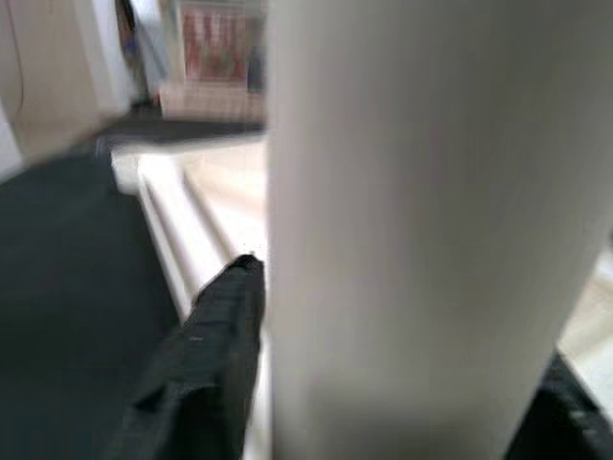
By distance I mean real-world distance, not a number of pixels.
straight-line distance point (233,353) to point (439,48)	0.05 meters
measured depth of point (463,71)	0.04 meters
point (304,435) camera range	0.07 meters
camera proximity point (233,353) vs point (437,21)	point (437,21)
depth at point (347,27)	0.05 meters
